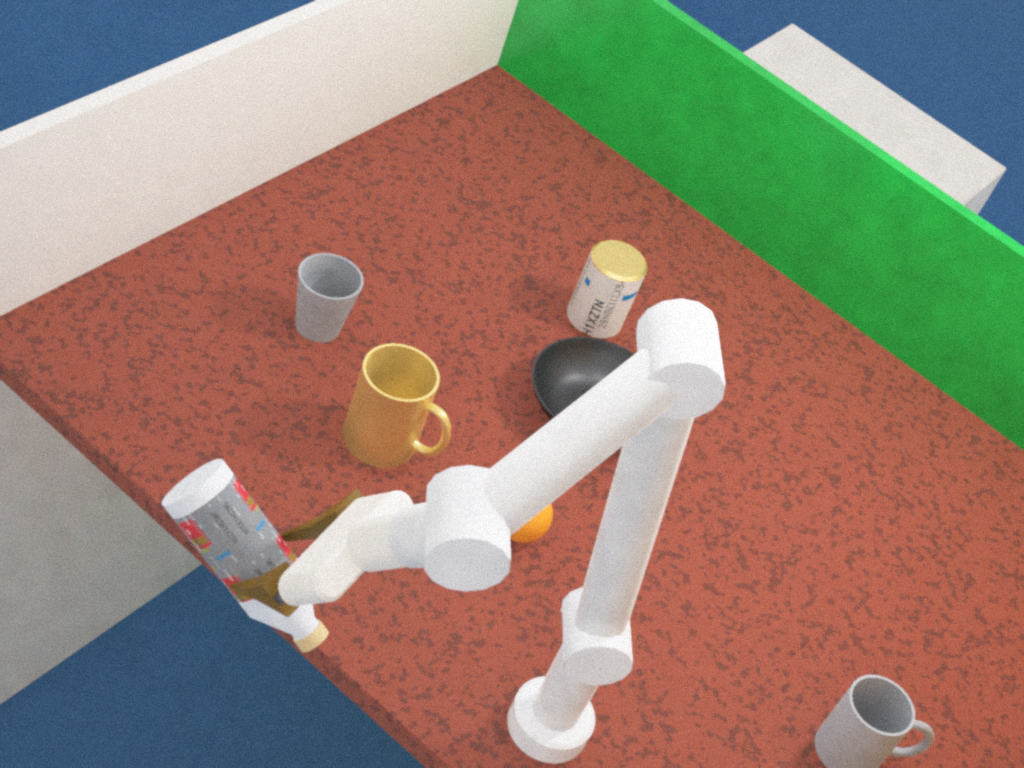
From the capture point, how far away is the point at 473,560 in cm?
123.0

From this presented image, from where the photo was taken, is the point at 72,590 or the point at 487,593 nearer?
the point at 487,593

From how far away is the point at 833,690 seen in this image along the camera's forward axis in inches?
72.29

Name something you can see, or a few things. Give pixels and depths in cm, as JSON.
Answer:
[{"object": "mug", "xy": [862, 741], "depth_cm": 171.2}, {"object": "bottle", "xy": [238, 543], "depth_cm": 145.7}]

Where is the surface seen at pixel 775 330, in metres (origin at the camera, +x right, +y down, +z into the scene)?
(0.354, -0.072, 2.232)

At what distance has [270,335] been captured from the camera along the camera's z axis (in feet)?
6.460

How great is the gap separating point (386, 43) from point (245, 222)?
308 mm

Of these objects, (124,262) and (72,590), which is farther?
(72,590)

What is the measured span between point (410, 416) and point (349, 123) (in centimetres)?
57.3

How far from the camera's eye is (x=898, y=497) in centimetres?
207.6

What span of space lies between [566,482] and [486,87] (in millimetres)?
1275

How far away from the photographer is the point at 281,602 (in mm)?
1369

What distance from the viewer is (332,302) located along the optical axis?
192.2 centimetres

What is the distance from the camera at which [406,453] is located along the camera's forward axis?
1876mm

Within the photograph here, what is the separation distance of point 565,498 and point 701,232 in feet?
1.889

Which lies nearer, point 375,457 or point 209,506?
point 209,506

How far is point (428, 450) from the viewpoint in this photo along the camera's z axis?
1867mm

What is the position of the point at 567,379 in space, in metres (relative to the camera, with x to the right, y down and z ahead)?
(0.068, -0.006, 2.045)
